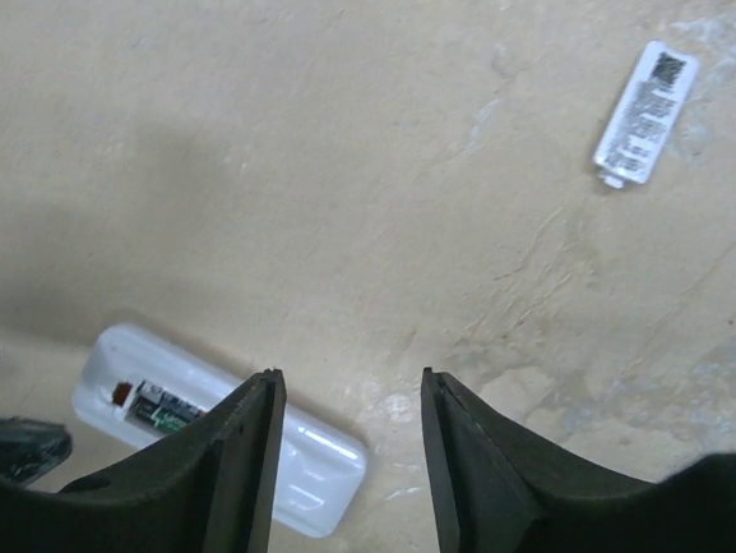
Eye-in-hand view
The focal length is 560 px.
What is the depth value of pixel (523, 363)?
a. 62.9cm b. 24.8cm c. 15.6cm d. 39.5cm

b.

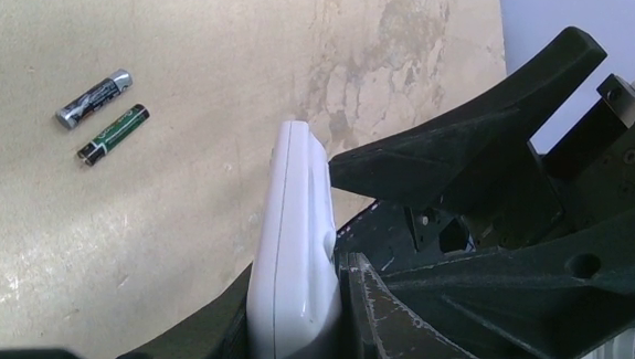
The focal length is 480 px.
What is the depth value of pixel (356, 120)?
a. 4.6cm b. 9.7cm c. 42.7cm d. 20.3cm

c.

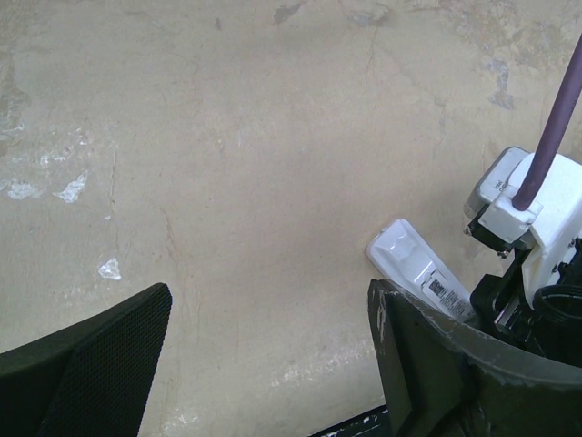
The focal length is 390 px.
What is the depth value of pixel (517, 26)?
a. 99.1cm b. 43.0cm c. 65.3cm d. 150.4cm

b.

